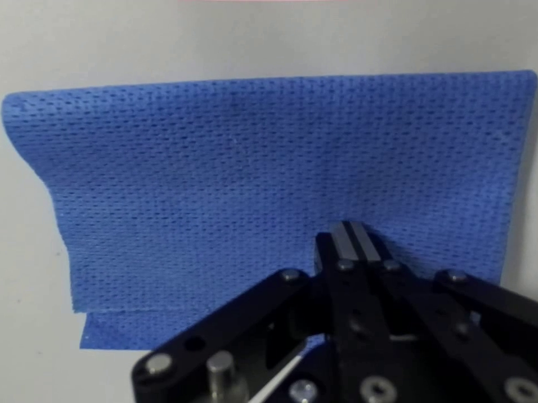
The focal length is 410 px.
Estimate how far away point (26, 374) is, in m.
0.246
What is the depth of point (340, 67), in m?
0.155
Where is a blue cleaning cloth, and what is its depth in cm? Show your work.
Pixel: (200, 172)
Endpoints: (57, 221), (512, 195)
Size in the image = √((512 - 57)² + (221 - 195)²) = 456 px
Real size ≈ 18.9 cm
Depth = focal length · real size / size in the image = 410 · 18.9 / 456 = 17.0 cm
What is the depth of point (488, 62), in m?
0.151
